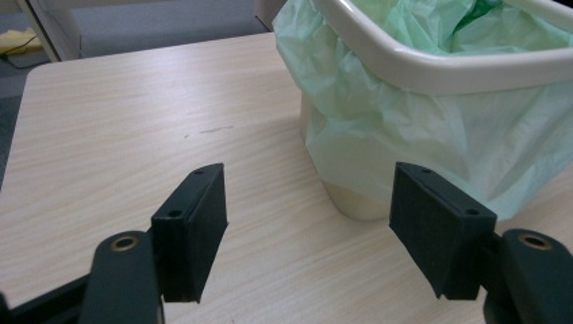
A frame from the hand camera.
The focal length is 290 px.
Q1. Depth estimate for the bin near (433, 64), please.
A1. Approximately 13.3 centimetres

Q2. Depth-wise, how much farther is point (95, 30) than point (484, 93)?
A2. Approximately 166.2 centimetres

Q3. Estimate the camera's range to point (457, 220).
A3. Approximately 6.9 centimetres

Q4. how much deeper in the frame is point (88, 251) than point (375, 60)
A4. Approximately 6.7 centimetres

Q5. Please compute the straight-line distance between the bin near (433, 64) and point (375, 60).
A5. Approximately 2.7 centimetres

